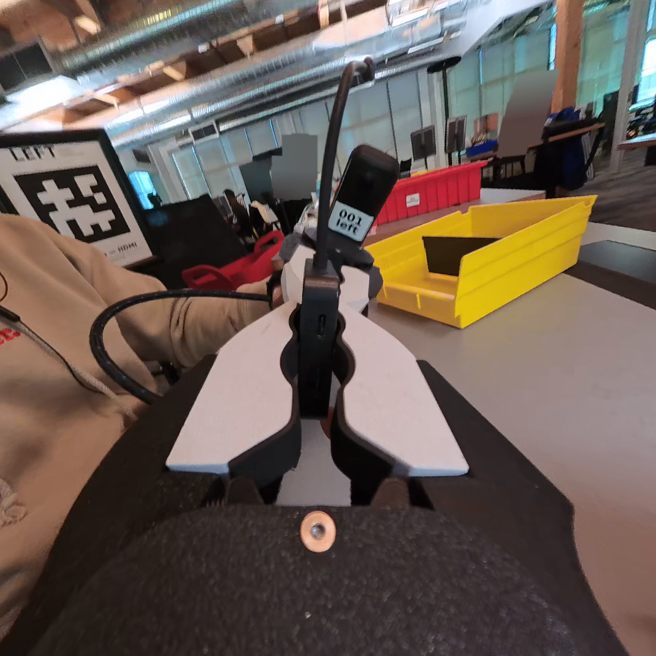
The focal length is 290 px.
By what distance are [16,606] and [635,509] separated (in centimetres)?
41.6

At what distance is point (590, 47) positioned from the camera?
4411 millimetres

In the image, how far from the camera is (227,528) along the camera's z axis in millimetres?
49

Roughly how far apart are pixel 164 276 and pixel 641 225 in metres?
3.493

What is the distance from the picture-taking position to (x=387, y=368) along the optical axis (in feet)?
0.301

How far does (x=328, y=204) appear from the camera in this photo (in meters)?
0.115

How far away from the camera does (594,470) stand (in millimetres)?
207

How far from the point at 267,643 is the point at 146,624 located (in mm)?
17

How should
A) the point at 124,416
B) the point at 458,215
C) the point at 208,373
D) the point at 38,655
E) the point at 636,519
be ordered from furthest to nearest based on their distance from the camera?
the point at 458,215, the point at 124,416, the point at 636,519, the point at 208,373, the point at 38,655

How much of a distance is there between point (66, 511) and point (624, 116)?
6441 mm

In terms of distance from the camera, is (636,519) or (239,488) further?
(636,519)

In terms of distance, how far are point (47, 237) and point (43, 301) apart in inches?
3.63

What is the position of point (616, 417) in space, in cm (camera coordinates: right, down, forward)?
(22.5, 7.0, 23.7)

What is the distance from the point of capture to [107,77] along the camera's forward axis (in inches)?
121.76

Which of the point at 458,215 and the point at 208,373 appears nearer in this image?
the point at 208,373

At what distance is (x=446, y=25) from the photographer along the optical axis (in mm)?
4801

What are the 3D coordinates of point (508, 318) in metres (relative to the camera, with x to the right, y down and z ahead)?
(0.239, -0.014, 0.398)

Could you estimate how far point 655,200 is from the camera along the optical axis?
289.7cm

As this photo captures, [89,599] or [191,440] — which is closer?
[89,599]

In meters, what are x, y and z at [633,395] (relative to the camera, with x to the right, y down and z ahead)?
(0.252, 0.055, 0.252)

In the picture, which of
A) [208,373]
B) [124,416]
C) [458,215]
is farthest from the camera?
[458,215]

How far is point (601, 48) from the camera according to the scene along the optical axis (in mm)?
4366

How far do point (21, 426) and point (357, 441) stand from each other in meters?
0.340
